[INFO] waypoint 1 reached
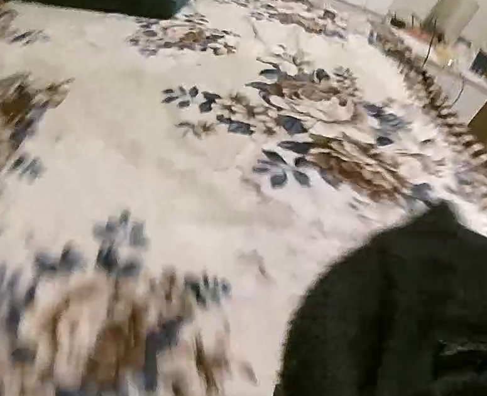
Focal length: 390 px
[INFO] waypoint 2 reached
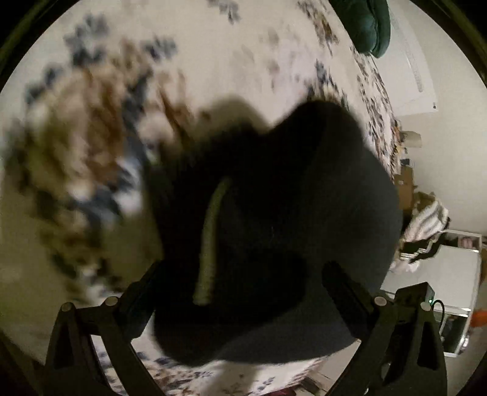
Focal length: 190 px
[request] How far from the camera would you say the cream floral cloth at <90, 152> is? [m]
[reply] 0.105 metres
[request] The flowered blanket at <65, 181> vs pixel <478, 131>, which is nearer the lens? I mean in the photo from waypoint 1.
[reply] the flowered blanket at <65, 181>
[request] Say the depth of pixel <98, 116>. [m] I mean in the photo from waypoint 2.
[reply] 0.103 metres
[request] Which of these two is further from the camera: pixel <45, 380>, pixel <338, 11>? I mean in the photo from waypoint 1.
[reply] pixel <338, 11>
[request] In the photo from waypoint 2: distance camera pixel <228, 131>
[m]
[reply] 0.176 metres
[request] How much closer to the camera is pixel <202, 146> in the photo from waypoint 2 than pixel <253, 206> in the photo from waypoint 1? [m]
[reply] 0.230 metres
